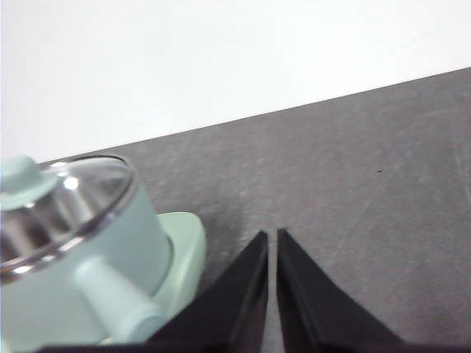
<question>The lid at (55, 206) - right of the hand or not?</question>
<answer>no</answer>
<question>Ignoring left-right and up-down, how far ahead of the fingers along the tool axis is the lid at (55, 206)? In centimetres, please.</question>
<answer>16.2 cm</answer>
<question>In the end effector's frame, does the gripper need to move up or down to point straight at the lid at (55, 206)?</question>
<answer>down</answer>
